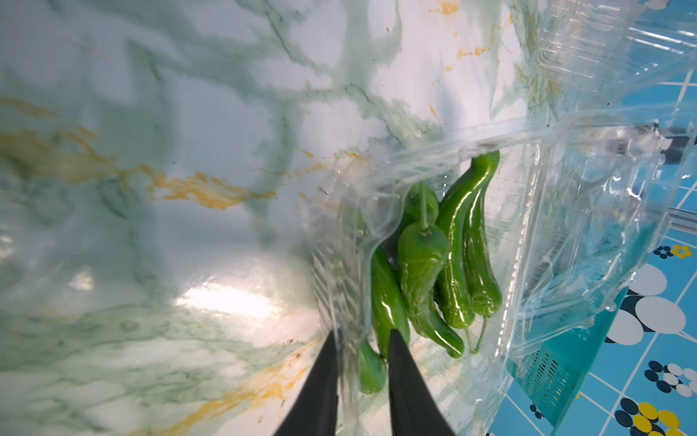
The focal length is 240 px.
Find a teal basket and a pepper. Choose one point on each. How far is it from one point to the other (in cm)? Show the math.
Teal basket: at (550, 373), depth ≈ 37.6 cm
Pepper: at (390, 318), depth ≈ 12.7 cm
Gap in the image plane ≈ 33.5 cm
Depth gap = 37.6 - 12.7 = 24.9 cm
Straight-line distance = sqrt(gap in the image plane^2 + depth gap^2) = sqrt(33.5^2 + 24.9^2) = 41.7 cm
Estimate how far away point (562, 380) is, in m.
0.357
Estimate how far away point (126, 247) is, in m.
0.079
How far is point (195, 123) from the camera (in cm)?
8.0
